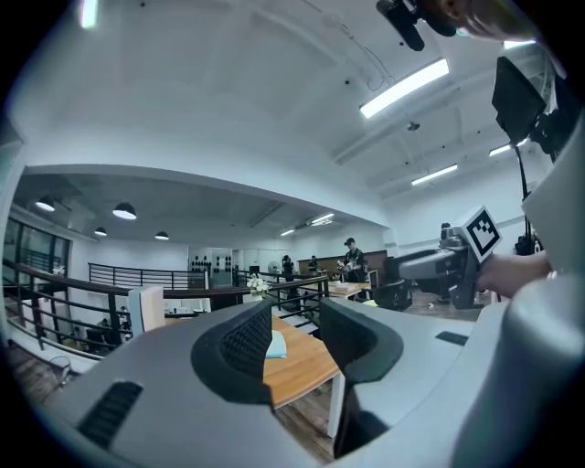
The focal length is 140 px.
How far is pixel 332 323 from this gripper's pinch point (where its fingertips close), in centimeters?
3.6

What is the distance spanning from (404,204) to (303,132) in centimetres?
393.4

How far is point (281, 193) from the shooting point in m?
1.79

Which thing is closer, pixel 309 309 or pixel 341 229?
pixel 309 309

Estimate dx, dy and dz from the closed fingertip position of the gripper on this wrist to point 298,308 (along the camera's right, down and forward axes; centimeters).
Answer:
(10.1, 158.4, 265.2)

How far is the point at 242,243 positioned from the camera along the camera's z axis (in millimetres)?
5951

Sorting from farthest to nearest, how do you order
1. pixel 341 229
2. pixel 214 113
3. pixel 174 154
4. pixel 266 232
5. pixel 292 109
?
pixel 266 232 → pixel 341 229 → pixel 292 109 → pixel 214 113 → pixel 174 154

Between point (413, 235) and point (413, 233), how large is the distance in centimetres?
5.9

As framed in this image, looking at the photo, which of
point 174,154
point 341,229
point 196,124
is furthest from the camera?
point 341,229

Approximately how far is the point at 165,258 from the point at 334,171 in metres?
6.69

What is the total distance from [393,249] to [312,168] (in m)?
3.94

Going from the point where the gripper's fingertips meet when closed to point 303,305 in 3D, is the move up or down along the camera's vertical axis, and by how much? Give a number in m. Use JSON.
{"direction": "down", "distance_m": 1.408}

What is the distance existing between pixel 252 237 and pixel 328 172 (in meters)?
4.63

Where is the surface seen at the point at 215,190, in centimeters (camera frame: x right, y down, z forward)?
(-226.8, -122.6, 362.3)

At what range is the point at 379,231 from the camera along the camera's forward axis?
14.997ft

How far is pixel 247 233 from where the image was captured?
20.064 feet

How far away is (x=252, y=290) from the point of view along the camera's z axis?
100.1 cm

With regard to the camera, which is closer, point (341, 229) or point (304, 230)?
point (341, 229)

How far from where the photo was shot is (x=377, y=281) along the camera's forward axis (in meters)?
4.46

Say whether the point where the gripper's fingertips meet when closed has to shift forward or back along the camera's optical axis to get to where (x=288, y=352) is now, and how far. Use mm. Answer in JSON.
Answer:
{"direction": "forward", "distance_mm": 481}

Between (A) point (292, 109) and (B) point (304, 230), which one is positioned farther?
(B) point (304, 230)

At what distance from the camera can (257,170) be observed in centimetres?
165.0

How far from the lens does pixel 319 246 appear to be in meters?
6.24

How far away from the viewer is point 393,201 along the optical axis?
13.491 feet

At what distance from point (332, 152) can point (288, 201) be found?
74.34 inches

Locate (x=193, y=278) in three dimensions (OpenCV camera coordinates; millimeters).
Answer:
(-4274, 1957, 5011)

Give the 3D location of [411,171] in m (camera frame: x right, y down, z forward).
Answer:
(3.348, -1.738, 3.017)
